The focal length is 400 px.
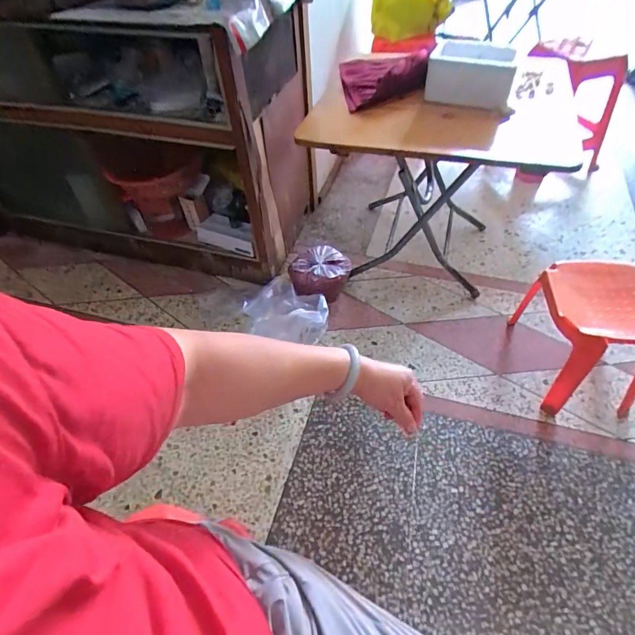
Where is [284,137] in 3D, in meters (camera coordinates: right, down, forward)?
(-0.106, -0.574, 1.291)

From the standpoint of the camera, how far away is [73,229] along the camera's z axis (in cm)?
158.6

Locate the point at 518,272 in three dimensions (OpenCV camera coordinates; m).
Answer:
(0.702, -0.159, 1.417)

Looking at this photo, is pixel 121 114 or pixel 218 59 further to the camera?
pixel 121 114

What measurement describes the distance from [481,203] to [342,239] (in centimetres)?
59.2

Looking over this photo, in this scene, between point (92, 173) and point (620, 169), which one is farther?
point (620, 169)

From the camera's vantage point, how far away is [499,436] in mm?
1064

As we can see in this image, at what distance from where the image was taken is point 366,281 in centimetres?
147.4

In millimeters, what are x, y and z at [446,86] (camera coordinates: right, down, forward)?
(338, -602, 1055)

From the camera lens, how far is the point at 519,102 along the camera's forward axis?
106.6cm

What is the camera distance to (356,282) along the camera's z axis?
147.5 cm

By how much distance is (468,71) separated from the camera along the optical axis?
1.02m

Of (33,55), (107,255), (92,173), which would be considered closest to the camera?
(33,55)

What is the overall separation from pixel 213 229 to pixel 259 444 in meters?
0.79

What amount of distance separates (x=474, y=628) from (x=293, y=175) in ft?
4.59

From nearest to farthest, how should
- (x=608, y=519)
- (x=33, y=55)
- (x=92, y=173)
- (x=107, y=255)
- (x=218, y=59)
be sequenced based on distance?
(x=608, y=519) < (x=218, y=59) < (x=33, y=55) < (x=92, y=173) < (x=107, y=255)

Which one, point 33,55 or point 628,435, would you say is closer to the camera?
point 628,435

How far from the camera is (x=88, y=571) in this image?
16.2cm

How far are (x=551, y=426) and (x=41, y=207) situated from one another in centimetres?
184.7

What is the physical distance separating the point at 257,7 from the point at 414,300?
93.4cm

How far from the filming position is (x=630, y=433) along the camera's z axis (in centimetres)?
103.6

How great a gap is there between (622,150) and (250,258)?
5.516ft

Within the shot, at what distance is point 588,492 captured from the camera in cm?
96.1
